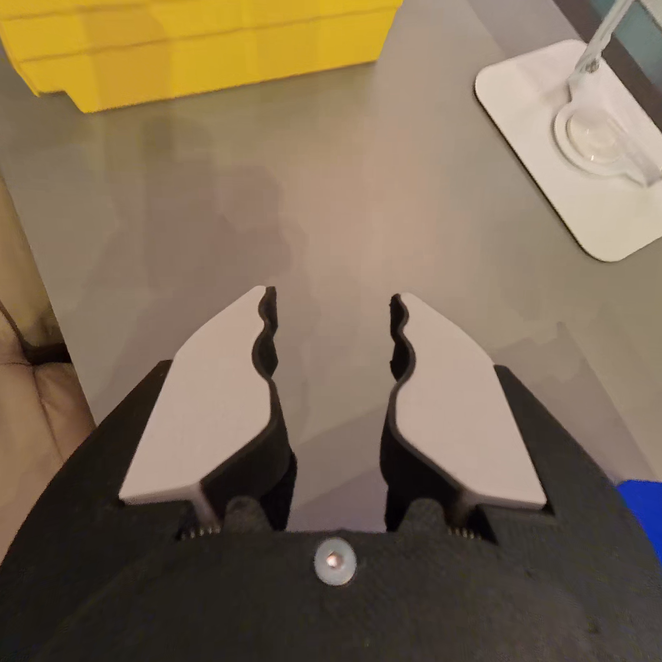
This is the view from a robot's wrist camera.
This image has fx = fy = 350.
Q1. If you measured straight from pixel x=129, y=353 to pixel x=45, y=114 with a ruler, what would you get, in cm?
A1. 20.6 cm.

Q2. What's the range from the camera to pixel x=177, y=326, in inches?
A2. 9.9 in.

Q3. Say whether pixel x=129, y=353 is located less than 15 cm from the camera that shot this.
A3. No.

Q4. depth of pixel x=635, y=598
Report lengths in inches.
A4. 2.0 in.

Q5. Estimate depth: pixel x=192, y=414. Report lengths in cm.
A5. 7.7 cm.

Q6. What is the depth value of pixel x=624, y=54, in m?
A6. 0.383 m.

